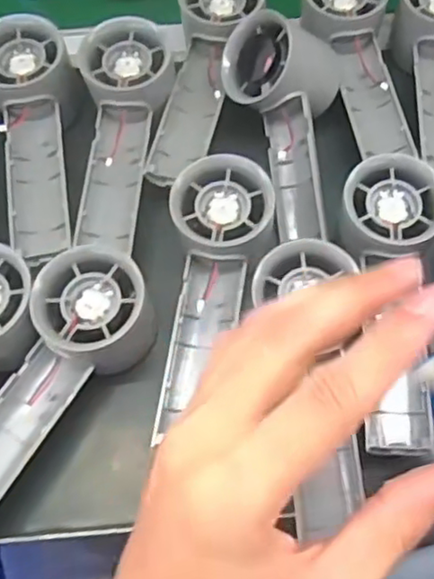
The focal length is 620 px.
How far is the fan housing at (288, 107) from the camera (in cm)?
38.6
